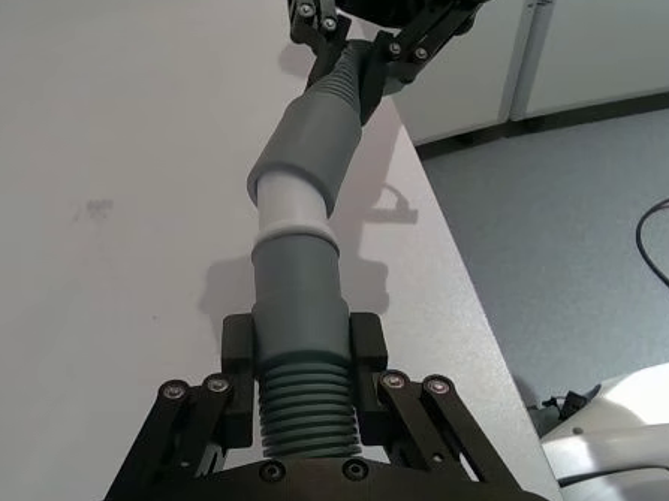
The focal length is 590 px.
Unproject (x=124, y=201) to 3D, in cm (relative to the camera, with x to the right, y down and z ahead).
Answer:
(-12.9, -3.0, 35.4)

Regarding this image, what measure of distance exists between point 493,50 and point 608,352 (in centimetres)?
60.5

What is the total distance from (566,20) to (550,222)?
1.283 feet

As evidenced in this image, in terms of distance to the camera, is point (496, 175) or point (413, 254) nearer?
point (413, 254)

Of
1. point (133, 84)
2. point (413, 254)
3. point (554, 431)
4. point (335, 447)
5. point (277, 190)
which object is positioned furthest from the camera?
point (554, 431)

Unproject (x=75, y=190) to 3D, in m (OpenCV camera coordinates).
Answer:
(-0.163, -0.038, 0.359)

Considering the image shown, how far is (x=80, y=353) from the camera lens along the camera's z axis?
282mm

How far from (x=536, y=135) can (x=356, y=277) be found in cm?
126.4

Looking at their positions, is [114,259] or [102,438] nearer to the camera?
[102,438]

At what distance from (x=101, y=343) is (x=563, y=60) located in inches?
47.26

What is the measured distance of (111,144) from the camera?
1.271ft

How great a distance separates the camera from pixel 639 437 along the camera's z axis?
26.28 inches

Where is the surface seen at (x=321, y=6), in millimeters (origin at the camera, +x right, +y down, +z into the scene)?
(-5, -90, 220)

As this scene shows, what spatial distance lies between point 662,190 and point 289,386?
1.386 m

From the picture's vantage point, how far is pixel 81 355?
0.923 ft

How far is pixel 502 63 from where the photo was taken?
1217 mm

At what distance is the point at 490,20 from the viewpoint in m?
1.126

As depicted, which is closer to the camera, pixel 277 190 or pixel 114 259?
pixel 277 190

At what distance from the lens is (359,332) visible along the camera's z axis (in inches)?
6.57

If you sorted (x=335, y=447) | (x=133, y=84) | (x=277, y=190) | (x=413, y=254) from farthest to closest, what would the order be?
1. (x=133, y=84)
2. (x=413, y=254)
3. (x=277, y=190)
4. (x=335, y=447)

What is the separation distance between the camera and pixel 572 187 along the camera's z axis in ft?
4.372

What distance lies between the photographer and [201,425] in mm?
140

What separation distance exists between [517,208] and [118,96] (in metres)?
1.026
